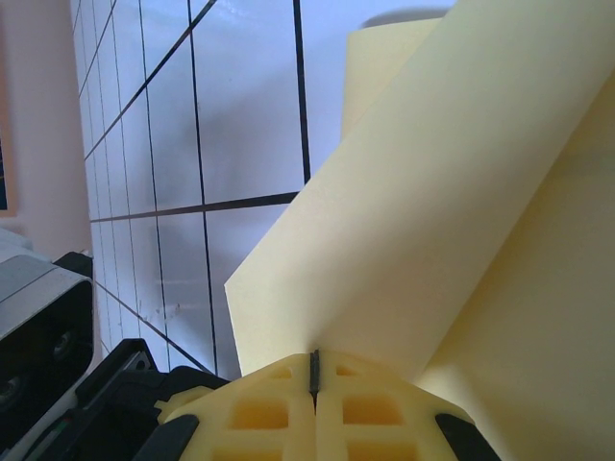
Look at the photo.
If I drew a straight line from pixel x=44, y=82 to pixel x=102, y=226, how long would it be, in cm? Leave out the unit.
30
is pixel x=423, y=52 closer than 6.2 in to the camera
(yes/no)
yes
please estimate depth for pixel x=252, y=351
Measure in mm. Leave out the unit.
132
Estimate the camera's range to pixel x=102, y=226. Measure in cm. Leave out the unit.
52
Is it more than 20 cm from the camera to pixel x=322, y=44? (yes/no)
no
